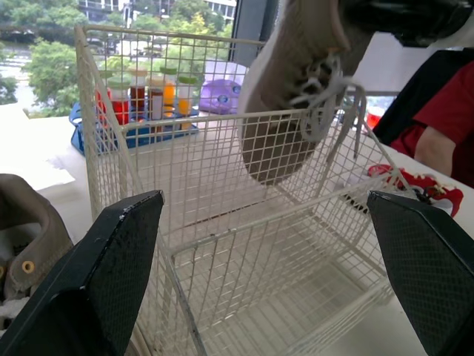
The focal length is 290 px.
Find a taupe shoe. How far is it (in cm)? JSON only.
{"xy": [313, 46], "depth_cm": 23.0}
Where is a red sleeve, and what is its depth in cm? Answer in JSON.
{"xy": [448, 113], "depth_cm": 81.9}
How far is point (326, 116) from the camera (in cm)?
26.7
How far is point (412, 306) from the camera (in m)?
0.075
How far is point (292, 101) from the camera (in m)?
0.261
